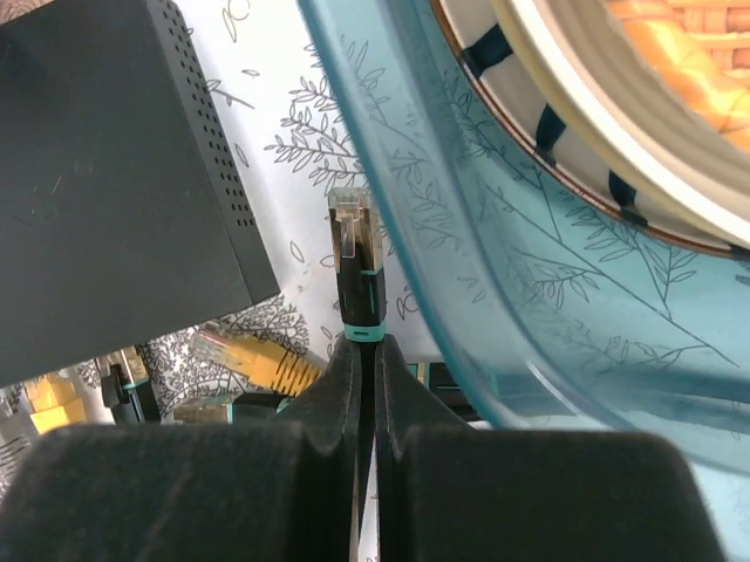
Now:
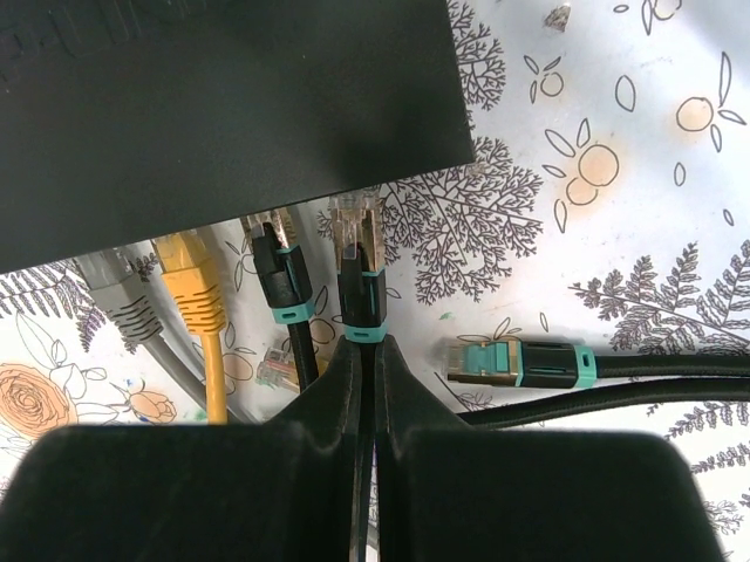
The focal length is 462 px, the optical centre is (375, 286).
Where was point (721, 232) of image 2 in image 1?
hidden
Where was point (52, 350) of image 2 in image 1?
out of view
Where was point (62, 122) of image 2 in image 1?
out of view
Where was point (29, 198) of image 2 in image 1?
out of view
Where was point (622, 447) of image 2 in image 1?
on the gripper
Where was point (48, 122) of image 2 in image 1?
out of view
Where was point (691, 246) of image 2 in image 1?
hidden
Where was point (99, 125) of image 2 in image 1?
out of view
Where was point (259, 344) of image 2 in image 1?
hidden
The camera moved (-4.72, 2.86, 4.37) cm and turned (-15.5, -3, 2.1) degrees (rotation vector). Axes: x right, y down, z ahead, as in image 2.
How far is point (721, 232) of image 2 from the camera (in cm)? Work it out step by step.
Match in image 1: hidden, so can't triangulate
Depth ≈ 12.2 cm
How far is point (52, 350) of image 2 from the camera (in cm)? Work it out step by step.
Match in image 1: out of view, so can't triangulate
Depth ≈ 17.5 cm
